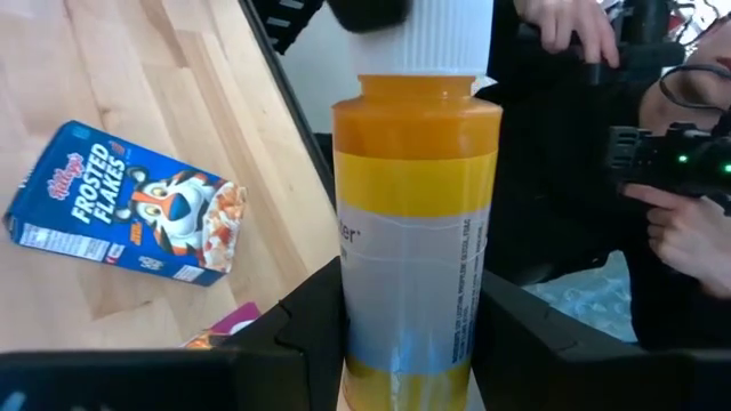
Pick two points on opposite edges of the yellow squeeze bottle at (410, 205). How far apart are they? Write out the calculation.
Actual span ≈ 2.9 cm
Edges: (338, 205), (489, 205)
Apparent span = 489 − 338 = 151 px
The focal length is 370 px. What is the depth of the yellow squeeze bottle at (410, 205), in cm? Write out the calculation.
Depth = focal length × actual span ÷ apparent span = 370 × 2.9 ÷ 151 = 7.1 cm
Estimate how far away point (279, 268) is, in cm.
33.2
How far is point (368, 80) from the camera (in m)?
0.065
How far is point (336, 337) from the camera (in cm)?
8.2
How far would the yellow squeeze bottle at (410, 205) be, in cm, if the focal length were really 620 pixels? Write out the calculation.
Depth = focal length × actual span ÷ apparent span = 620 × 2.9 ÷ 151 = 11.9 cm
